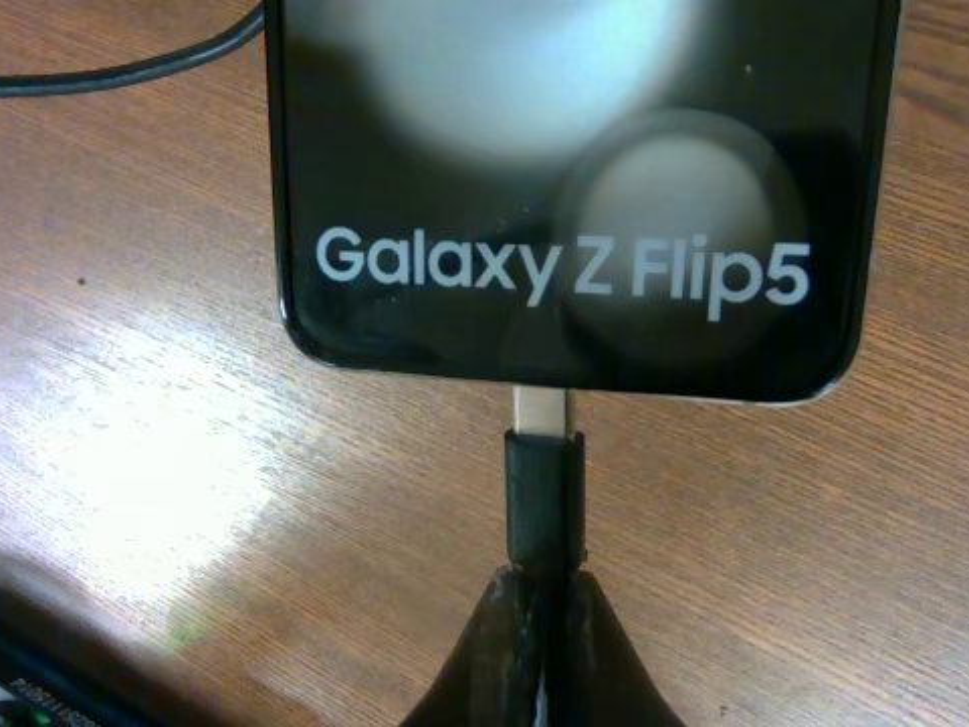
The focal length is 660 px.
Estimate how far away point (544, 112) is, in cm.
7.3
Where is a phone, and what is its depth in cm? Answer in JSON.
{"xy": [576, 170], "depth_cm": 7.4}
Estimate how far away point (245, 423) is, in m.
0.26
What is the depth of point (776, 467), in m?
0.21
